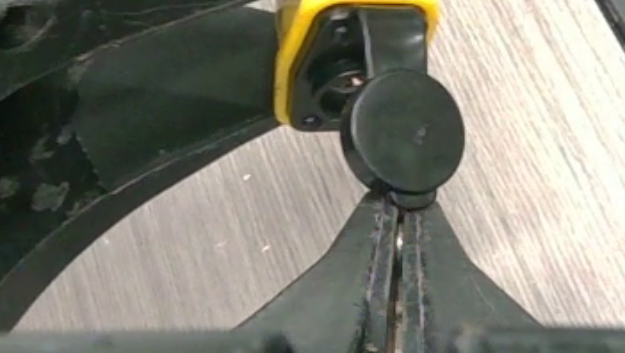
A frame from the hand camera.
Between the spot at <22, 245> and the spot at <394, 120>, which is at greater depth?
spot at <22, 245>
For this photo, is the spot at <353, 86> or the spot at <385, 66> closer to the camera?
spot at <385, 66>
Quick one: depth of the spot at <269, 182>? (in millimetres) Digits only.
355
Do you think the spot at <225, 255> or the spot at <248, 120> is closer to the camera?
spot at <248, 120>
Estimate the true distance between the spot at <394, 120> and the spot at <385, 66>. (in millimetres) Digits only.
11
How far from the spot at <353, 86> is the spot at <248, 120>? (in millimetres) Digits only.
35
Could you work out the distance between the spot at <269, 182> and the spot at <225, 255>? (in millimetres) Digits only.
38
